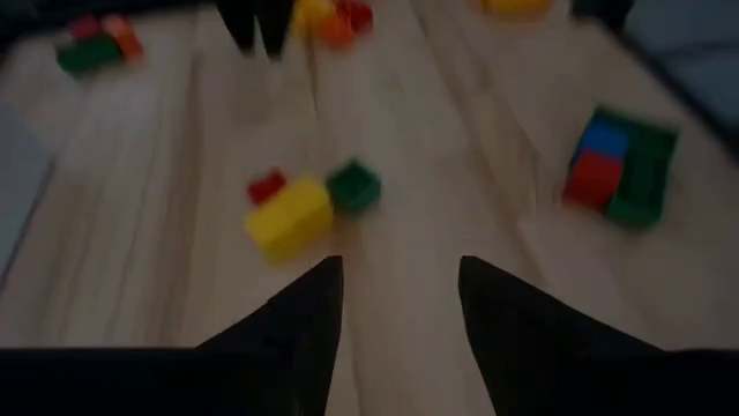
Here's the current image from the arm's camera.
1. So how far away from us is the yellow brick near (288, 215) in this picture?
~26.9 centimetres
2. What is the Euclidean distance between the yellow brick near (288, 215) and the spot at (599, 41)?
~39.5 centimetres
3. Let me know the depth of the spot at (75, 84).
~44.0 centimetres
4. Can you tell me whether the spot at (203, 353) or the spot at (472, 88) is closer to the camera?
the spot at (203, 353)
5. I'm wondering how far the spot at (203, 353) is from the spot at (75, 84).
~55.1 centimetres
6. How far does the spot at (678, 265) lie from the point of view of this shot?
~25.7 centimetres
7. Depth-wise, which is further back, the spot at (599, 41) or the spot at (587, 110)?
the spot at (599, 41)
8. From the viewpoint of this shot, is the spot at (418, 215) under 40 centimetres away? Answer yes or no.
yes
